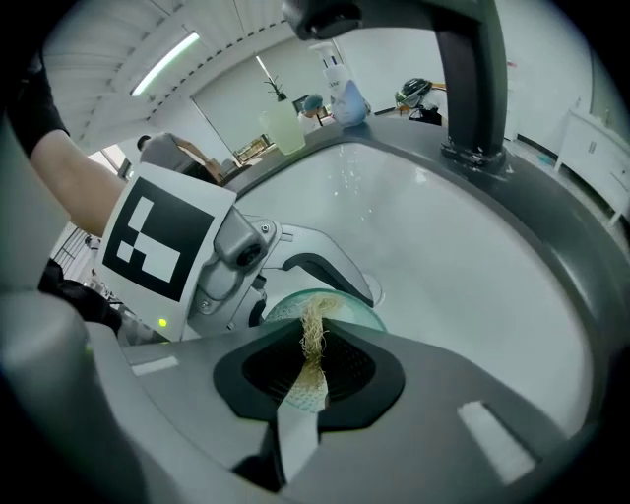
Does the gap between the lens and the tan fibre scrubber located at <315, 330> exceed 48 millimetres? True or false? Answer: true
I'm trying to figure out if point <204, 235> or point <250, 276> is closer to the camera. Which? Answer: It's point <204, 235>.
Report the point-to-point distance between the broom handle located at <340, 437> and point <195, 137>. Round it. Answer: I don't see a broom handle.
